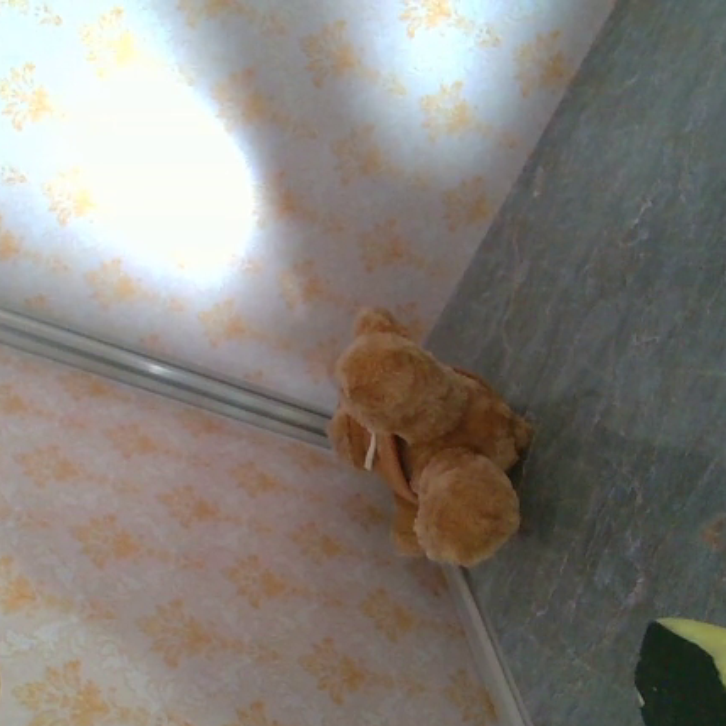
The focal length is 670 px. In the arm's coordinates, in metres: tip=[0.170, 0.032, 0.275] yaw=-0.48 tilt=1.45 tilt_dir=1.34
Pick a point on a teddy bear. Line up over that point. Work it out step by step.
Teddy bear: pixel (420, 422)
Going straight down, the gripper lands: right of the picture
Gap right in the picture ≈ -0.161 m
Gap up in the picture ≈ 0.276 m
Picture right, in the arm's axes = (cos(yaw), sin(yaw)) = (cos(-0.48), sin(-0.48)) = (0.887, -0.462)
Picture up, in the arm's axes = (-sin(yaw), cos(yaw)) = (0.462, 0.887)
Move = gap right · picture right + gap up · picture up = -0.161 · (0.887, -0.462) + 0.276 · (0.462, 0.887) = (-0.015, 0.319) m
Goal = tip + move = (0.170, 0.032) + (-0.015, 0.319) = (0.155, 0.351) m
Distance to move = √((-0.015)² + 0.319²) = 0.319 m
Lined up before moving (within 0.02 m)? 0.319 ≥ 0.02, so no
